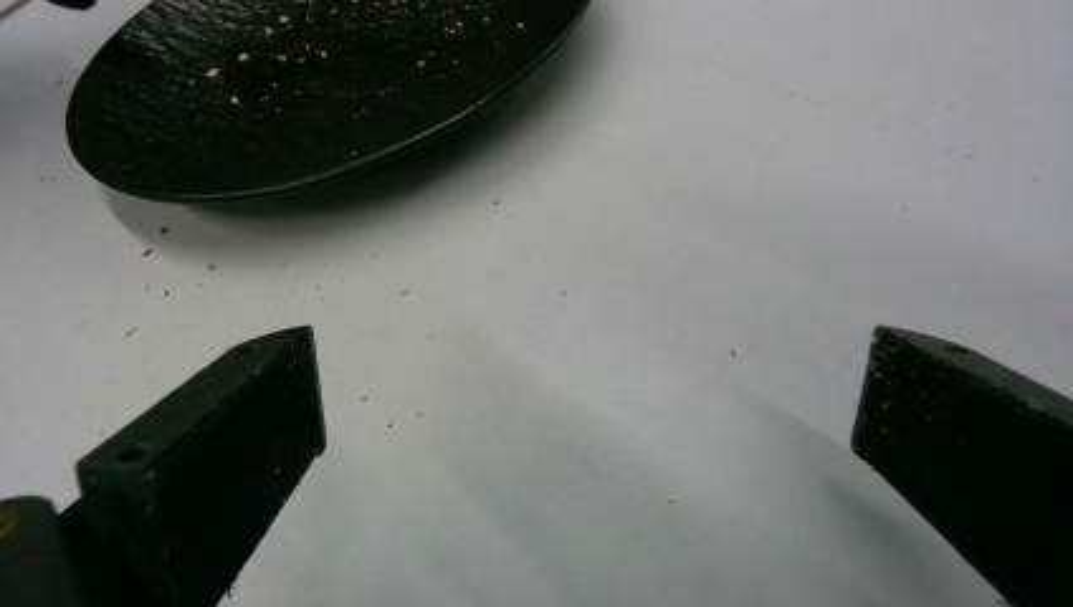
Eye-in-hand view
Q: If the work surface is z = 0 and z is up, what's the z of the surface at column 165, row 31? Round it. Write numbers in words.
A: Two centimetres
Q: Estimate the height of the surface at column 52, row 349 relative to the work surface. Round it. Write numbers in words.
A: Zero centimetres
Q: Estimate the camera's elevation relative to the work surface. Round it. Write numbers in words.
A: Eleven centimetres
